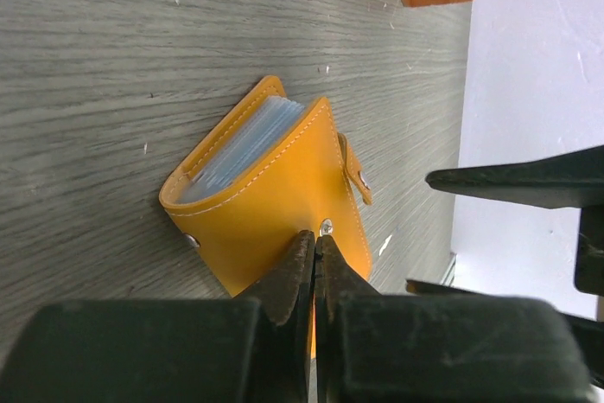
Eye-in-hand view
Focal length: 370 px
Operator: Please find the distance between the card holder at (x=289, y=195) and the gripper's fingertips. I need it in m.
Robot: Something like 0.027 metres.
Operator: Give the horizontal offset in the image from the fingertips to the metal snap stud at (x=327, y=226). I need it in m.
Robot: It comes to 0.006 metres to the right.
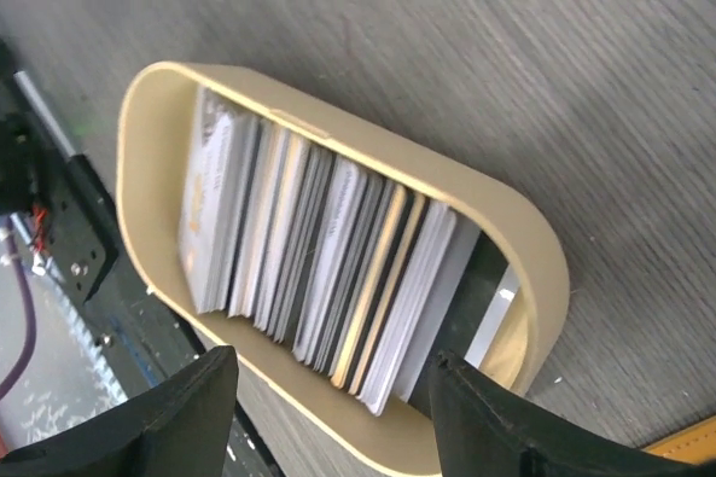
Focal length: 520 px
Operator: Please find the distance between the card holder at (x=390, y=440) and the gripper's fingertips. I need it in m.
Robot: Something like 0.059 metres.
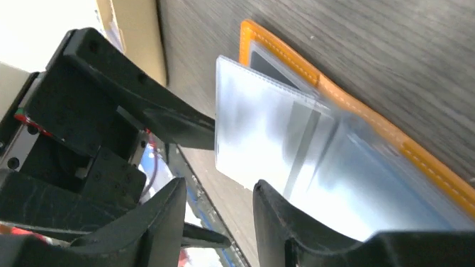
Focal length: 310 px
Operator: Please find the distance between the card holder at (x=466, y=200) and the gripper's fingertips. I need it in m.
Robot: Something like 0.096 metres.
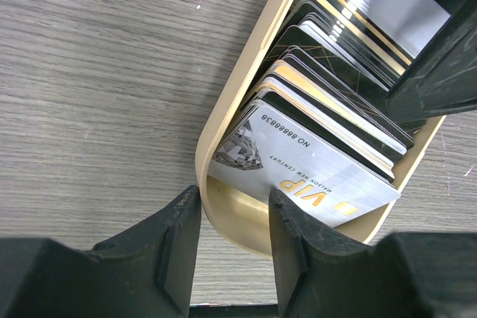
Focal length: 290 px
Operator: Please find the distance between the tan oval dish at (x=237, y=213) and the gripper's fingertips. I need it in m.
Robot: Something like 0.011 metres.
